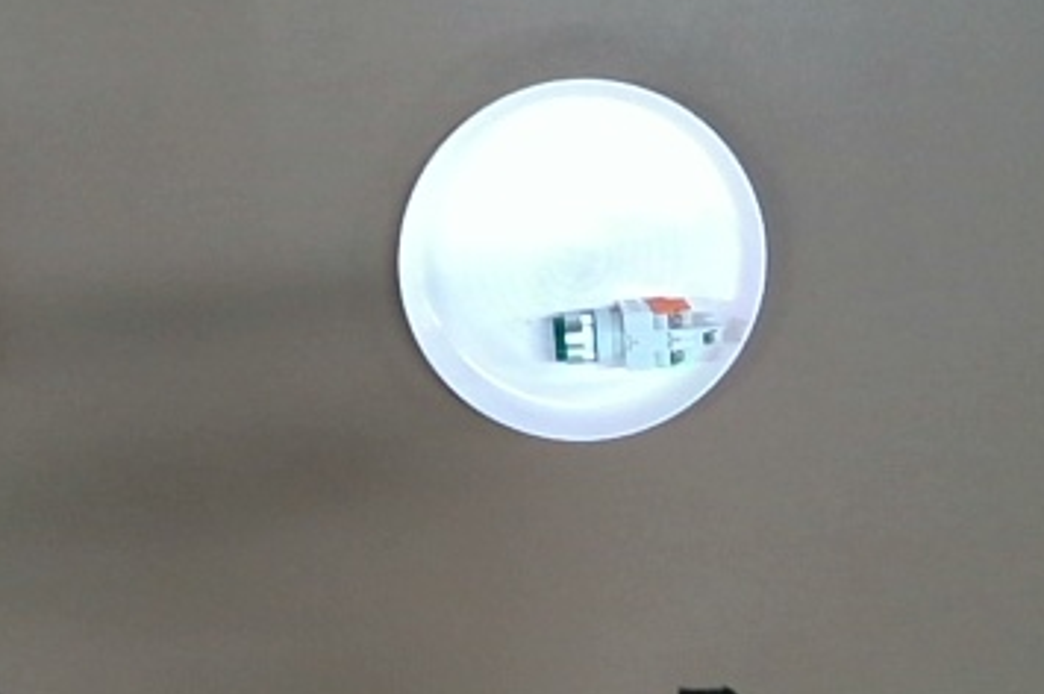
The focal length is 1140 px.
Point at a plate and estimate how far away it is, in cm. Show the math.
Position in the image: (583, 192)
Opposite edges: (398, 260), (763, 260)
Size in the image = 763 − 398 = 365 px
Actual size ≈ 18.4 cm
Distance from the camera = focal length × actual size / size in the image = 1140 × 18.4 / 365 = 57.5 cm
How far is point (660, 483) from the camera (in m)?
0.610
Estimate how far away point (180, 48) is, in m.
0.589
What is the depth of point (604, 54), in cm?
57.3
